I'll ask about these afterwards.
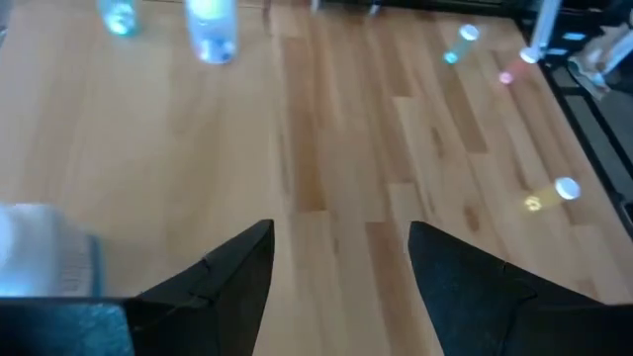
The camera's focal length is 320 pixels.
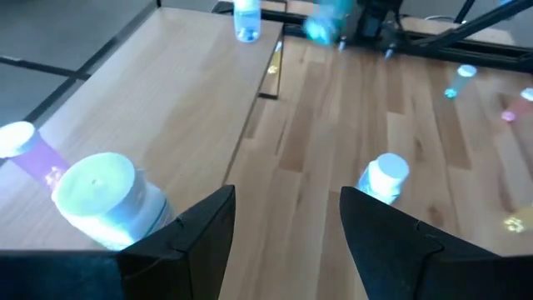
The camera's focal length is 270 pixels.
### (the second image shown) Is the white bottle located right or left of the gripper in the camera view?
Right

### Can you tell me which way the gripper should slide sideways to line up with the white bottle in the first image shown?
Left

